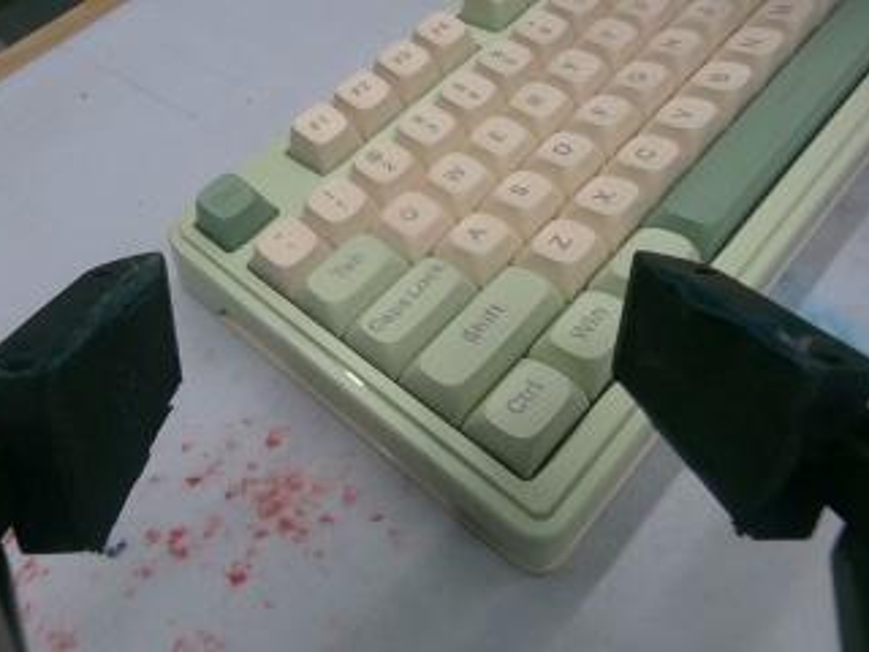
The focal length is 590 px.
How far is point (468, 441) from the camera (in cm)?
12.8
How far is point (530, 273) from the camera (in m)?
0.140
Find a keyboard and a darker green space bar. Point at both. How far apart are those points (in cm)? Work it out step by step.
Keyboard: pixel (560, 134), depth ~ 16.6 cm
Darker green space bar: pixel (715, 196), depth ~ 14.4 cm
Difference across the image ~ 3.8 cm
Depth difference = 16.6 - 14.4 = 2.2 cm
Straight-line distance = sqrt(difference across the image**2 + depth difference**2) = sqrt(3.8**2 + 2.2**2) = 4.4 cm
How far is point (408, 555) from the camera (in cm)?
13.8
